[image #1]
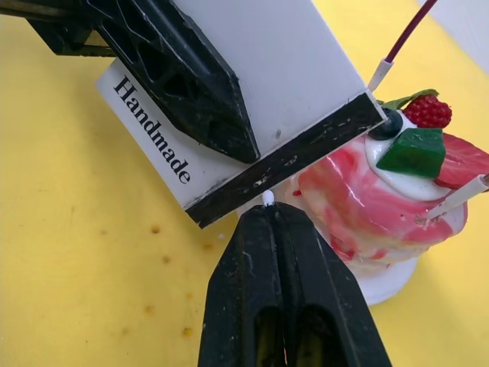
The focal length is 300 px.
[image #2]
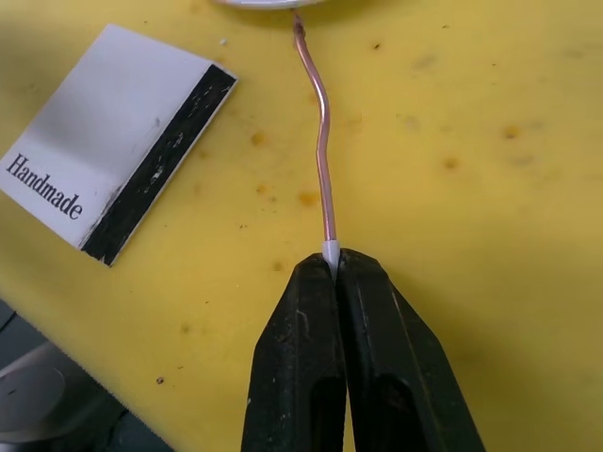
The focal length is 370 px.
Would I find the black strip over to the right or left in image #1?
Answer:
right
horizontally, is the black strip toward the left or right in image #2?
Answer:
left
